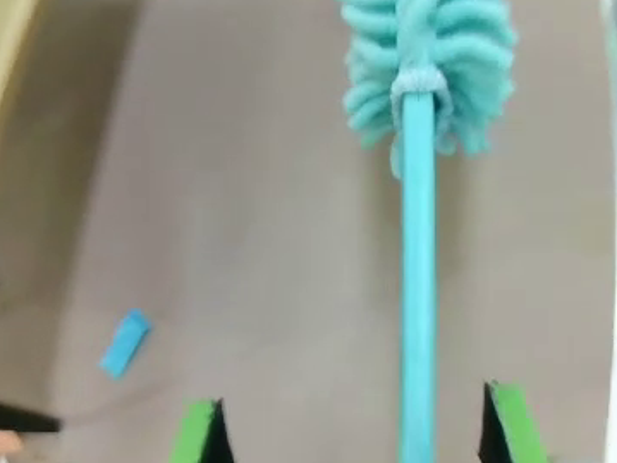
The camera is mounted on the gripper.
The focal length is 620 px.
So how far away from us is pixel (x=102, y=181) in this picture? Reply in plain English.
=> Approximately 48.1 cm.
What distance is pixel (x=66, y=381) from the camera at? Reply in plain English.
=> Somewhere near 43.6 cm.
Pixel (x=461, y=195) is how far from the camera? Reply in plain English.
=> 44.9 cm from the camera.
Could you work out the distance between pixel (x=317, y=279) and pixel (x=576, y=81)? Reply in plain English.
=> Straight line: 26.5 cm.
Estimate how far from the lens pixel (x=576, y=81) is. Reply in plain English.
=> It's 46.8 cm away.
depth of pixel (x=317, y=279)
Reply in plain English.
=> 44.1 cm or so.
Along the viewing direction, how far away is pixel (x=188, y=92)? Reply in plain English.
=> The camera is 49.6 cm from pixel (x=188, y=92).
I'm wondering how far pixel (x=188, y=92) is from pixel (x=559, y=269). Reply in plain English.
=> About 32.1 cm, straight-line.
